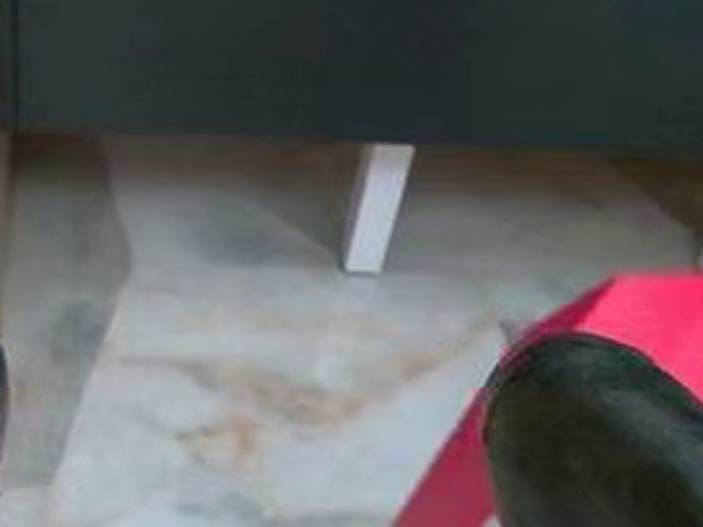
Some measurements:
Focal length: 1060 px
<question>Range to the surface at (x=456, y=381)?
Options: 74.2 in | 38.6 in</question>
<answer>38.6 in</answer>
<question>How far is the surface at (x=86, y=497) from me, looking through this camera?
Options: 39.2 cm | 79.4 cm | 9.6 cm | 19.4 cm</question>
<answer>79.4 cm</answer>
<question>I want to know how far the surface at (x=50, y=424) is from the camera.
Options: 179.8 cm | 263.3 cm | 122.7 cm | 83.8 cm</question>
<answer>83.8 cm</answer>
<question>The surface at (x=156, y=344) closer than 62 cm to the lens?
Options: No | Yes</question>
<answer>No</answer>
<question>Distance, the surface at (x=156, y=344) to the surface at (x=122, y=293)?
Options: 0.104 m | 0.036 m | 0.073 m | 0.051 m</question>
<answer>0.073 m</answer>
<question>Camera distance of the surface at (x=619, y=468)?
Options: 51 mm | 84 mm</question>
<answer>84 mm</answer>
